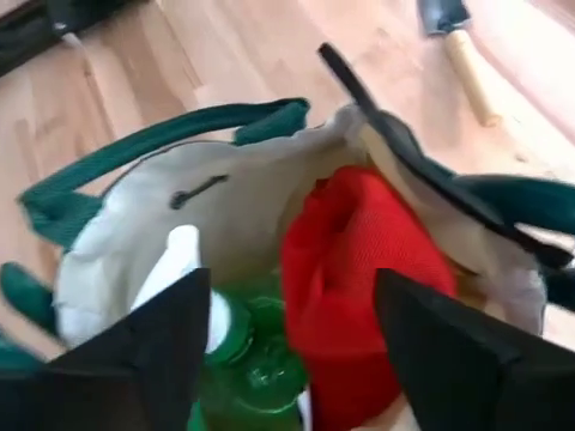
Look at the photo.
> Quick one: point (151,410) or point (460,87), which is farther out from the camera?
Farther: point (460,87)
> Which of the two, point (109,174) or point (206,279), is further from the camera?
I think point (109,174).
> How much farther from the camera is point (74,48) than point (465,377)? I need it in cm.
36.0 centimetres.
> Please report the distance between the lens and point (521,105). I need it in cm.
It's roughly 29.8 centimetres from the lens.
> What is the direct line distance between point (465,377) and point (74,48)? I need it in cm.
The distance is about 50.6 centimetres.
